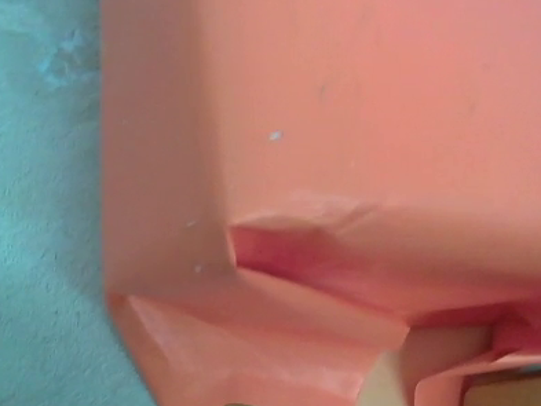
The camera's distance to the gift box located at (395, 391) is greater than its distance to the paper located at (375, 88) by 6.5 cm.
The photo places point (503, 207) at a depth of 9.5 cm.
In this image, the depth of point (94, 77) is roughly 15.1 cm.
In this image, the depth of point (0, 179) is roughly 12.8 cm.
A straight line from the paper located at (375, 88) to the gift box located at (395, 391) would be 9.9 cm long.
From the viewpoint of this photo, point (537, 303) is 13.1 cm away.
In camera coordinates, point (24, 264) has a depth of 12.2 cm.
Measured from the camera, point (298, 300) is 10.4 cm away.
